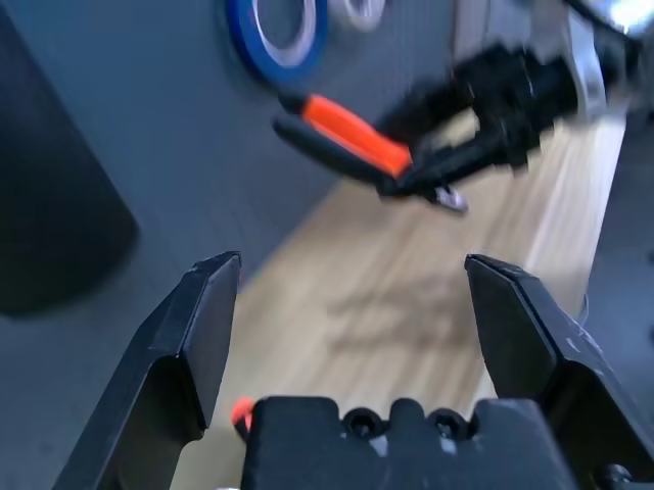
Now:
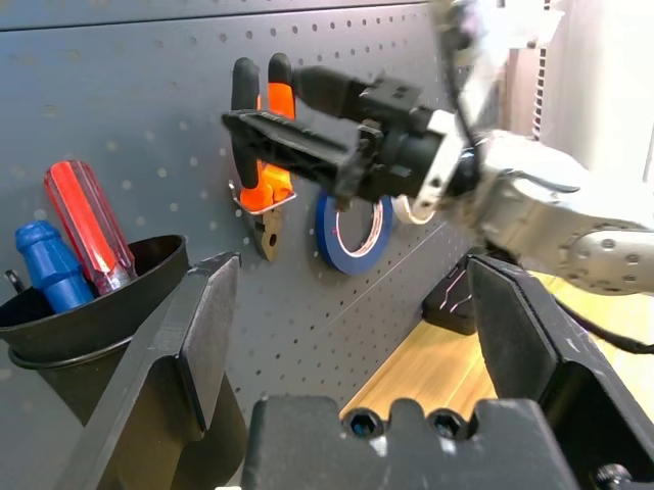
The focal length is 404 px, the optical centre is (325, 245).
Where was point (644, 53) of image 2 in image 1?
out of view
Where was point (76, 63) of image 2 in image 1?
out of view
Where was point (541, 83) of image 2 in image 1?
out of view
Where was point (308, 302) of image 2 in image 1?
[229, 116]
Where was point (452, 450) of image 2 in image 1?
on the gripper
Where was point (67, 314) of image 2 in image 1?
out of view
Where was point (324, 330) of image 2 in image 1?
[254, 153]
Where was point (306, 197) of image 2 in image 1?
out of view
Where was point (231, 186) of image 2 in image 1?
out of view
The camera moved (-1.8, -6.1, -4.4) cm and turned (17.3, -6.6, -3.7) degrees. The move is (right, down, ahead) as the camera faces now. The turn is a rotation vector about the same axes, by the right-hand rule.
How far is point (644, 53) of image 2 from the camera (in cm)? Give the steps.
Match in image 1: out of view, so can't triangulate
Depth ~ 67.4 cm
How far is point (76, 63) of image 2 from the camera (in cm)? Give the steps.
Match in image 1: out of view, so can't triangulate
Depth ~ 21.7 cm
